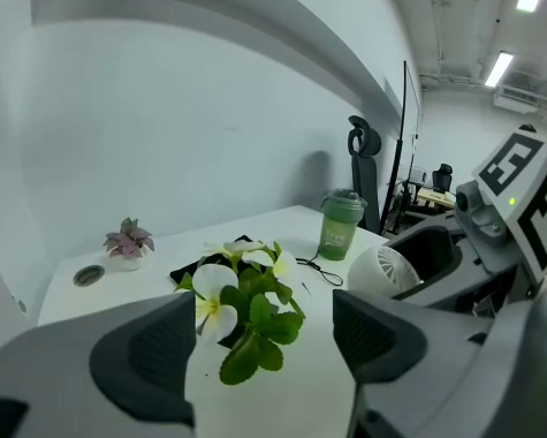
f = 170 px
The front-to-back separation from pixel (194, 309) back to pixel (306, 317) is 15.7 centimetres.
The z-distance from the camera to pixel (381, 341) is 4.7 centimetres.
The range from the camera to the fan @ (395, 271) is 13.4 centimetres.
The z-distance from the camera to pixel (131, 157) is 33.8 centimetres.
